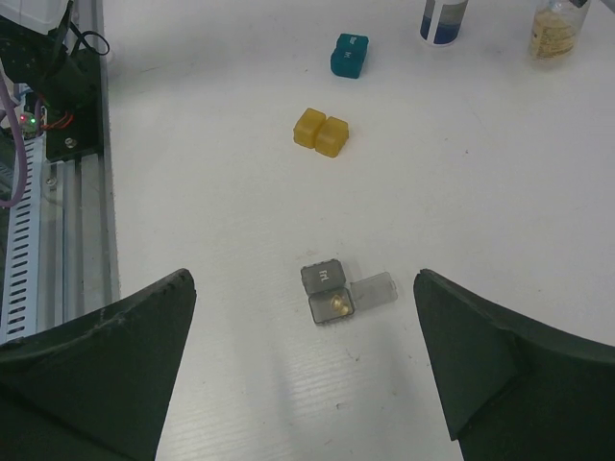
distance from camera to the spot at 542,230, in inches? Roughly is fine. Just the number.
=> 15
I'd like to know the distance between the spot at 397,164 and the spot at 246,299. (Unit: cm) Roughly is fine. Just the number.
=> 23
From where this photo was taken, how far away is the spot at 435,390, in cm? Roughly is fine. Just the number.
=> 32
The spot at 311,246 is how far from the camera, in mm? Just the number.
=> 393
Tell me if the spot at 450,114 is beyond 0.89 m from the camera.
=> Nope
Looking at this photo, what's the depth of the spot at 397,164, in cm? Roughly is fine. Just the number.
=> 43
